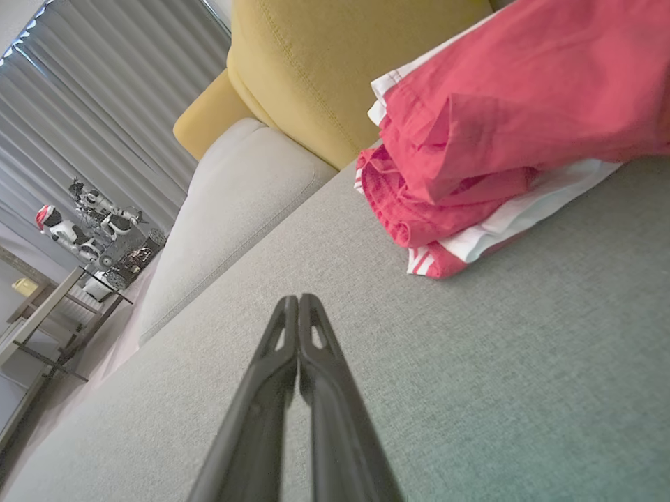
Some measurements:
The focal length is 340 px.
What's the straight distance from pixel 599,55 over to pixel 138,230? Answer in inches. About 142 in.
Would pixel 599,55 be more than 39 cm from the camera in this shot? No.
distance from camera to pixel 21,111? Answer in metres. About 2.91 m.
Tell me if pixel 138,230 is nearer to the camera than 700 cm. Yes.
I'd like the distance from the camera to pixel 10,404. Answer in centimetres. About 184 cm.
